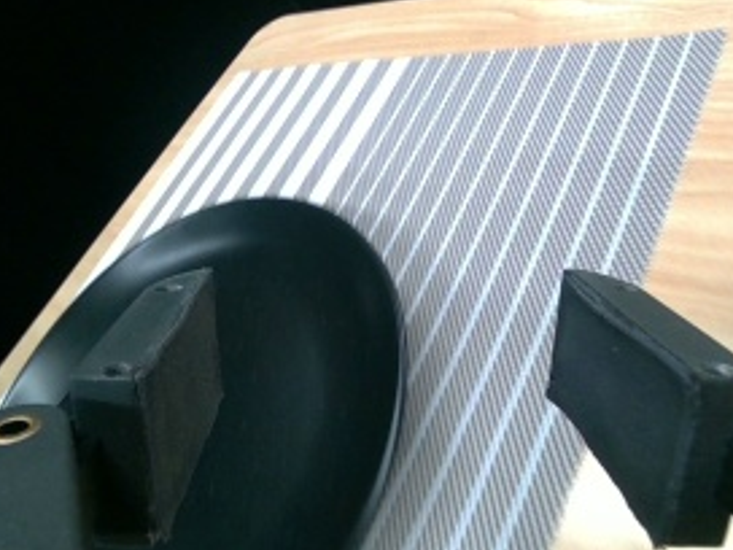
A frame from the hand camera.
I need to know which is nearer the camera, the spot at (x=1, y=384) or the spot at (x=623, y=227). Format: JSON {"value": "spot at (x=623, y=227)"}
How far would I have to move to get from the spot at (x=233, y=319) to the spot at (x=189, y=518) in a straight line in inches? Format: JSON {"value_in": 3.4}
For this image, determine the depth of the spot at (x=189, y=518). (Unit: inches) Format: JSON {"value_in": 8.7}
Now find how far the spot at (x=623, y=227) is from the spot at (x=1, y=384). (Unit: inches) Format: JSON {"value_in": 13.4}
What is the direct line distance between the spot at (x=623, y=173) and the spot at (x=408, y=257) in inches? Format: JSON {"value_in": 3.5}
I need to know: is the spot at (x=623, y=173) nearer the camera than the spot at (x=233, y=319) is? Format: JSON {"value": true}
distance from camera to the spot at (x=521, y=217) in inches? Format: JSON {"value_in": 9.1}
